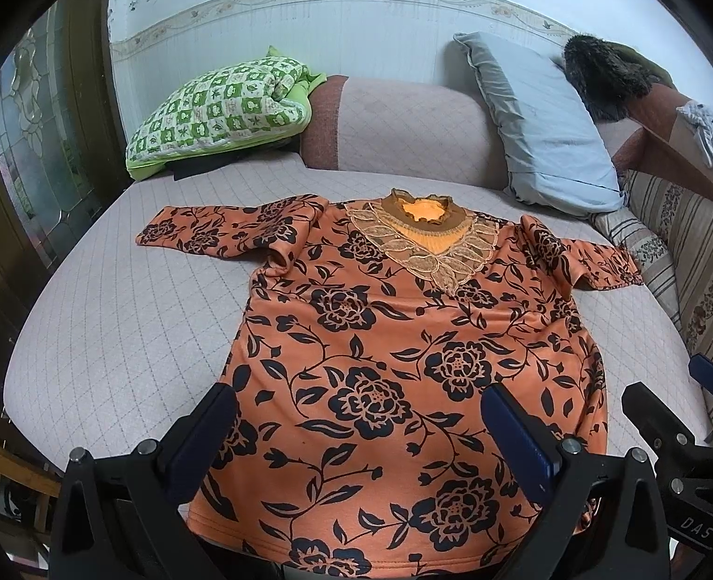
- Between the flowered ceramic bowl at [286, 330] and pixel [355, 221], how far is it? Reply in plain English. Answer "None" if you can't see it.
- None
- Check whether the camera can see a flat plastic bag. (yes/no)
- No
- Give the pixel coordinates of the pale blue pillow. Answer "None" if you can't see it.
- [540, 122]
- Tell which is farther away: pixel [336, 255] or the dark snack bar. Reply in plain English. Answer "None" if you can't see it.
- None
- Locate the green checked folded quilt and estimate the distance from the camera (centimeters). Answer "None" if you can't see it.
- [218, 112], 49.5 cm
